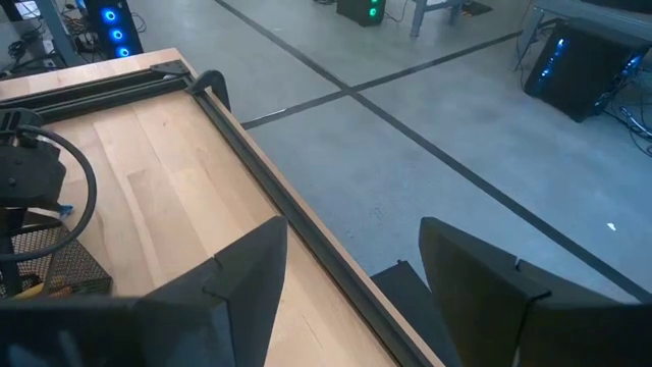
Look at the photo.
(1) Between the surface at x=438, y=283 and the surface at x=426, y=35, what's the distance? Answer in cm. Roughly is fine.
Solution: Around 342 cm.
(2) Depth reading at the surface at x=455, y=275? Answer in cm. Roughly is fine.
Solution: Around 8 cm.
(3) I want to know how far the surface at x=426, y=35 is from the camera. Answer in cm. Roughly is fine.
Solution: Around 308 cm.
